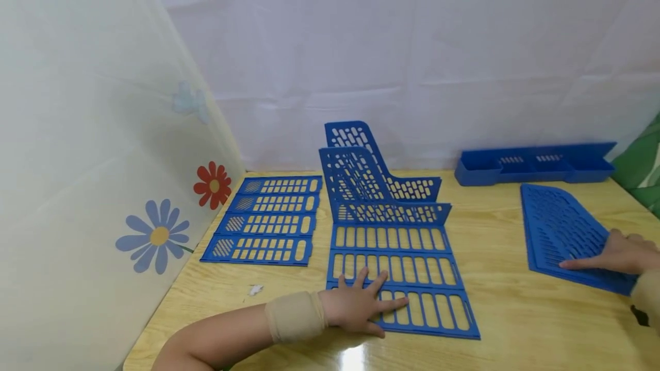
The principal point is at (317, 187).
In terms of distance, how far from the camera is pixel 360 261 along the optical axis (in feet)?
1.684

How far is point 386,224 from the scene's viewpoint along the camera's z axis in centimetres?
56.6

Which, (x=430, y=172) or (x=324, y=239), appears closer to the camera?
(x=324, y=239)

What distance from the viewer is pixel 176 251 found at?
1.831 ft

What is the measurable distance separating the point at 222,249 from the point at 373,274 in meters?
0.360

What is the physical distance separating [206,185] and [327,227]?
1.146 ft

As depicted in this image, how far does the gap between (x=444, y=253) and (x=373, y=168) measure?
0.245 meters

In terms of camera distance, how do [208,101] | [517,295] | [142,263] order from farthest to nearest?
1. [208,101]
2. [142,263]
3. [517,295]

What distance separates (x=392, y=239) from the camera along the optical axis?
54.2 centimetres

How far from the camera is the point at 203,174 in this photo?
645 mm

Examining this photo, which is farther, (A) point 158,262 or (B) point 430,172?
(B) point 430,172

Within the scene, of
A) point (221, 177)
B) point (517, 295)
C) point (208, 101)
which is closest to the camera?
point (517, 295)

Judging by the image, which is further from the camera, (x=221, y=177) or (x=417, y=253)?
(x=221, y=177)

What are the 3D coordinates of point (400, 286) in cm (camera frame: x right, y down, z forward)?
(15.8, 20.8, 45.9)

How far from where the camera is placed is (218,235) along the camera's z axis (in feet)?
2.051

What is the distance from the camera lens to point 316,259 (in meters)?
0.534

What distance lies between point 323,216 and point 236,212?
0.253 meters

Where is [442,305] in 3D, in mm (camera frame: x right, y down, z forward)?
(217, 228, 423)

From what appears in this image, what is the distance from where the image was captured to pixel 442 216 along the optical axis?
1.723ft

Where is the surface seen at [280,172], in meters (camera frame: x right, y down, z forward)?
(-0.121, -0.052, 0.789)

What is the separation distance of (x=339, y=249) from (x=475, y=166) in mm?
398

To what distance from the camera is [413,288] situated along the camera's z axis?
453 mm

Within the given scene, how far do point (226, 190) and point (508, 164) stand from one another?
0.760m
